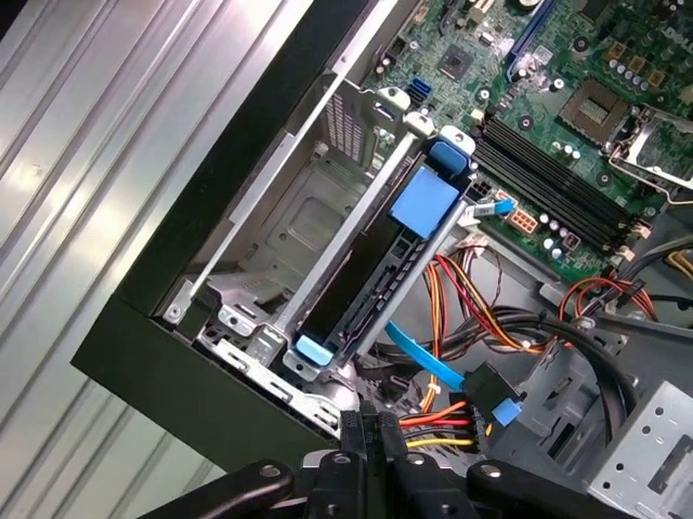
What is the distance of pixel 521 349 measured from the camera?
0.929ft

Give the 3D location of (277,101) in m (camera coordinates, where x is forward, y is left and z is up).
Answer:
(0.175, 0.028, 0.067)

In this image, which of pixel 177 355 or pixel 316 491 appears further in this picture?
pixel 177 355

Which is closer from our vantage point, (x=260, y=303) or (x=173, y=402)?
(x=173, y=402)

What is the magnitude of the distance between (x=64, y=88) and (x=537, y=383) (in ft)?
1.42

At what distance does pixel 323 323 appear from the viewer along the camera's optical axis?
196mm

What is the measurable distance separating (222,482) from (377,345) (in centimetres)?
18.8

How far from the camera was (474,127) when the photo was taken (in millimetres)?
315

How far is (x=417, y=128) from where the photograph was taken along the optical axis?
0.19 m

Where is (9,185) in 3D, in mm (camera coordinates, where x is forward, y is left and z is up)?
(351, 279, 66)

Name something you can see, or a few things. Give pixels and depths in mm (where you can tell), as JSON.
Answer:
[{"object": "black plug", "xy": [489, 387], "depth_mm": 145}, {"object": "coloured power wires", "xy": [439, 415]}, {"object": "flat blue data cable", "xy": [428, 362]}, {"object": "disk", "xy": [374, 285], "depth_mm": 197}]

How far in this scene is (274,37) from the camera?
0.35 m

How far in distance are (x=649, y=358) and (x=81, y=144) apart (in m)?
0.44

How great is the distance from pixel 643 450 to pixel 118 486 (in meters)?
0.38

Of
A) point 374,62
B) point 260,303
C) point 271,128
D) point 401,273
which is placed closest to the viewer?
point 271,128

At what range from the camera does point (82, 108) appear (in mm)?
350

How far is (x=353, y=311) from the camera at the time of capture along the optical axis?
7.71 inches

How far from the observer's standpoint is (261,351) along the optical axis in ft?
0.65
